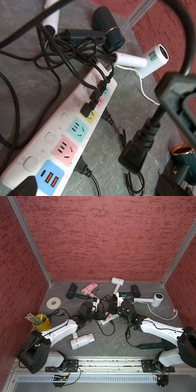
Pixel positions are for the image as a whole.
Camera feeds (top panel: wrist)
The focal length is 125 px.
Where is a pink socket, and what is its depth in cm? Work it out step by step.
Location: (64, 150)
Edges: (56, 144), (74, 156)
Apparent size = sqrt((74 - 56)^2 + (156 - 144)^2) = 22 px
Actual size ≈ 3.4 cm
Distance = focal length * actual size / apparent size = 125 * 3.4 / 22 = 19.3 cm
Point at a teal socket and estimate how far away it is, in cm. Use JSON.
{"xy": [77, 131], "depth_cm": 22.6}
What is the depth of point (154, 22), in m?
0.62
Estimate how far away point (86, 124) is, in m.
0.24
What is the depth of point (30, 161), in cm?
16.7
